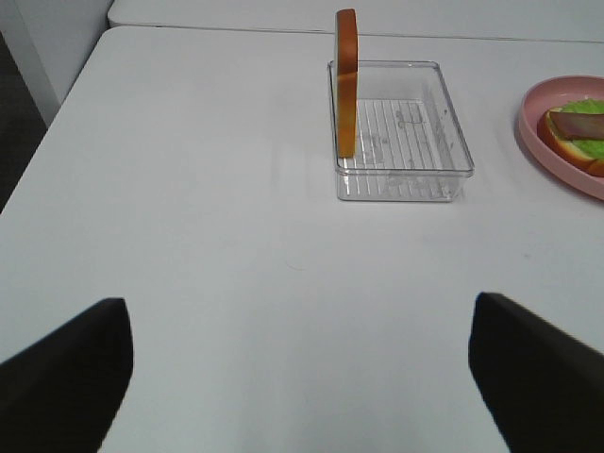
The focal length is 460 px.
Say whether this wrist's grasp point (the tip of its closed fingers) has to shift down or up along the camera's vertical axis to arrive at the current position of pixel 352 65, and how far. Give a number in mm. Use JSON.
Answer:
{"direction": "up", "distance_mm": 164}

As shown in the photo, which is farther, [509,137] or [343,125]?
[509,137]

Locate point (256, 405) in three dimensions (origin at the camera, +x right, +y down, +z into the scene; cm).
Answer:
(-3.2, 14.5, 34.2)

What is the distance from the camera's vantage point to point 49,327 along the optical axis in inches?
14.85

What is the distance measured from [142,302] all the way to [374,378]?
0.200 m

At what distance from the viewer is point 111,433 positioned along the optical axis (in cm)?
32.6

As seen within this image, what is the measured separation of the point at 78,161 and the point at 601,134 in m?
0.559

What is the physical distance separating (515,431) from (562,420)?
0.019 m

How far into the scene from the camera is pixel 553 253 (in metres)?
0.444

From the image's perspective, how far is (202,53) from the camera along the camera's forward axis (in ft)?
2.131

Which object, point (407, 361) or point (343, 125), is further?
point (343, 125)

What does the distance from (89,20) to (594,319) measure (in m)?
0.684

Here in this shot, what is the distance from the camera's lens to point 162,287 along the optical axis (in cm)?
40.5

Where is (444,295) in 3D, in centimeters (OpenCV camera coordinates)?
(12.6, 7.9, 40.9)

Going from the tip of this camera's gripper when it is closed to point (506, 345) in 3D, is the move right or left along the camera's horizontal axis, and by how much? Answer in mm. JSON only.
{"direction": "right", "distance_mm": 45}

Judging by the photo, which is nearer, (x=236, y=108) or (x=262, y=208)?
(x=262, y=208)

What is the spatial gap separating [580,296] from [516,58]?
38.8 cm

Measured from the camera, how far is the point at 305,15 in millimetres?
728

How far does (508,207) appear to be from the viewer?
0.481 m

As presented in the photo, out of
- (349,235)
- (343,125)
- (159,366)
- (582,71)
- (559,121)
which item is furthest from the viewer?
(582,71)

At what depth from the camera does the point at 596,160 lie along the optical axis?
488mm

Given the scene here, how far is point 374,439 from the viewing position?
329mm

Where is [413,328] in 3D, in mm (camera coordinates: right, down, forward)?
(94, 102, 387)

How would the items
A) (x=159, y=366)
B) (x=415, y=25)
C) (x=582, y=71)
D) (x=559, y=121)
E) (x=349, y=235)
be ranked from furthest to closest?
(x=415, y=25) → (x=582, y=71) → (x=559, y=121) → (x=349, y=235) → (x=159, y=366)

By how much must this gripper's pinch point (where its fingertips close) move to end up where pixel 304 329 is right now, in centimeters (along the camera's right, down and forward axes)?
(0.3, 7.0, 26.2)

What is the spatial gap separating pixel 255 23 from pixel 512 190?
44.5 cm

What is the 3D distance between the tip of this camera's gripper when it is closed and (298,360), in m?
0.260
